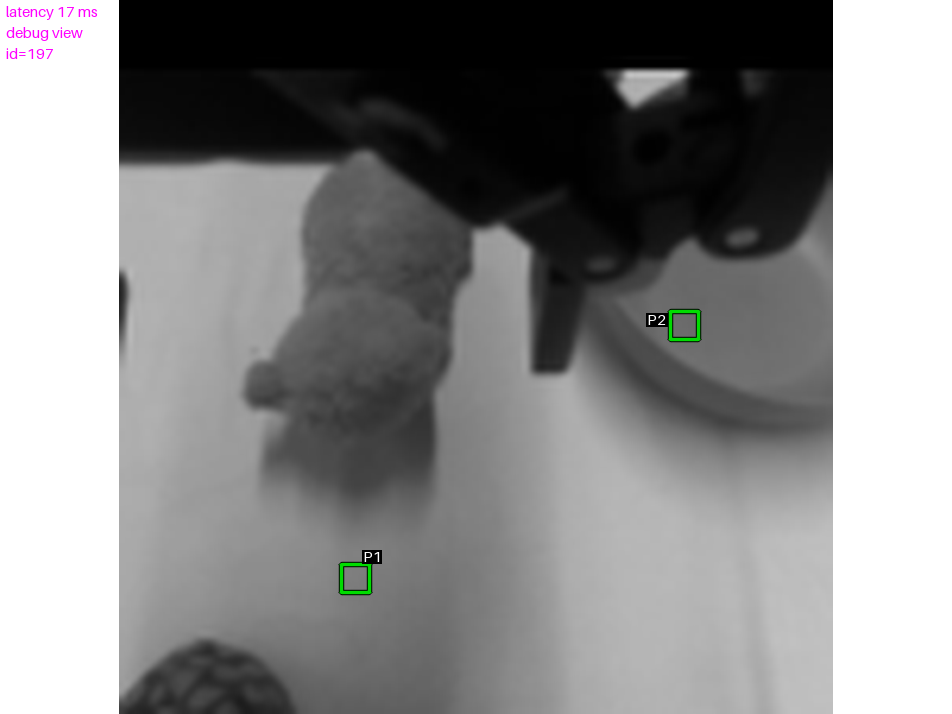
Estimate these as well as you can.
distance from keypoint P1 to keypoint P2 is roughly 7.8 inches
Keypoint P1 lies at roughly 12.3 inches from the camera.
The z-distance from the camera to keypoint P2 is 14.9 inches.
